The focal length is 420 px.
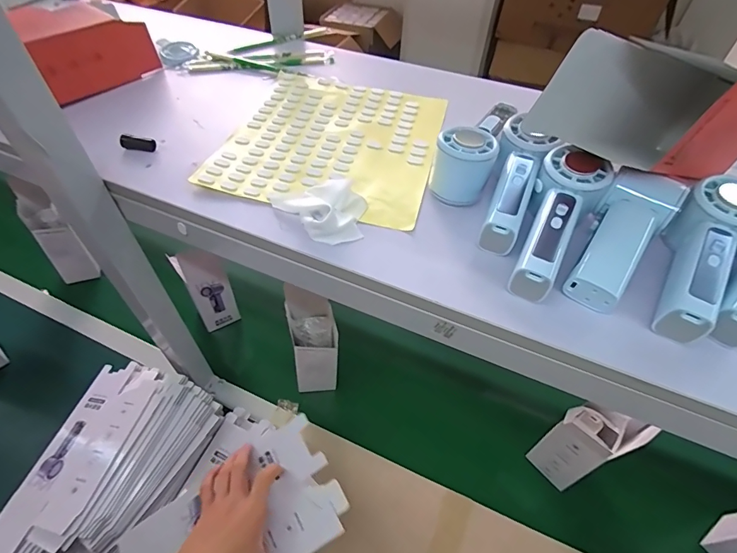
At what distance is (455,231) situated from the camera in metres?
0.414

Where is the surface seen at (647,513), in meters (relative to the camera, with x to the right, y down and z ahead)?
(0.456, 0.389, 0.708)

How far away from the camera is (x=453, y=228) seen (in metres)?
0.417

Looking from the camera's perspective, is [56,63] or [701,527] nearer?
[56,63]

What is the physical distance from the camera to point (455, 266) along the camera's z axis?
0.394 m

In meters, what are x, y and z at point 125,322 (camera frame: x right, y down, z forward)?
(-0.573, 0.107, 0.959)

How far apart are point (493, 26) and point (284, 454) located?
2559mm

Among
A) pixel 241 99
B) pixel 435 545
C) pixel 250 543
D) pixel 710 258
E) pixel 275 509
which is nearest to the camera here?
pixel 710 258

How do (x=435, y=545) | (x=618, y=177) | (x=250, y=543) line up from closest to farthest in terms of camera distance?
(x=618, y=177) → (x=250, y=543) → (x=435, y=545)

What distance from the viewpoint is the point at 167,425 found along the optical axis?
2.071 feet

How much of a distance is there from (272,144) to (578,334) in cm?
37.7

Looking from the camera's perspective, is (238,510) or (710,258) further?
(238,510)

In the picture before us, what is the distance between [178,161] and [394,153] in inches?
9.66

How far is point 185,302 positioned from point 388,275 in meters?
0.634

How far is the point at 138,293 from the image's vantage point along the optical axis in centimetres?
64.2

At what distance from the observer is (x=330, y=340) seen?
683mm

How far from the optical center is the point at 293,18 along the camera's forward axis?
2.138ft

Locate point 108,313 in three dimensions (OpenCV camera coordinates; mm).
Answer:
(-610, 86, 955)

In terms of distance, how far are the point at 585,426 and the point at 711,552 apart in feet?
1.017

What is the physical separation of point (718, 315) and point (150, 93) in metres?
0.670

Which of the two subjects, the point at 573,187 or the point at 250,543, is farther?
the point at 250,543

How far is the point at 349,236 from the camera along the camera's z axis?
1.300 feet

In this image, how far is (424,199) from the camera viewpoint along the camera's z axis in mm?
432
